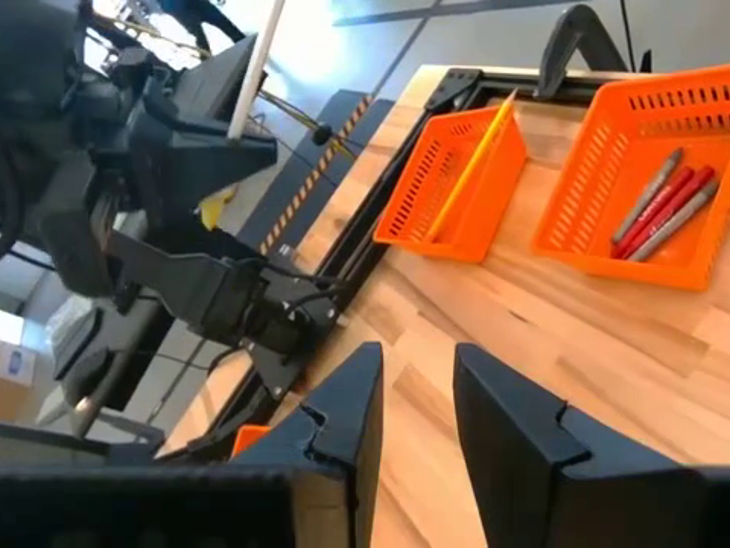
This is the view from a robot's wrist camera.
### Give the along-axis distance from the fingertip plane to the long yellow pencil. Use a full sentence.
Only counting the approach direction, the long yellow pencil is forward of the fingertip plane by 37.6 centimetres.

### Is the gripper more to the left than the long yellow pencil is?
Yes.

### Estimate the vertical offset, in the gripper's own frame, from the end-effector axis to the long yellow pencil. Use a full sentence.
In the gripper's frame, the long yellow pencil's up/down displacement from the approach line is 4.9 centimetres up.

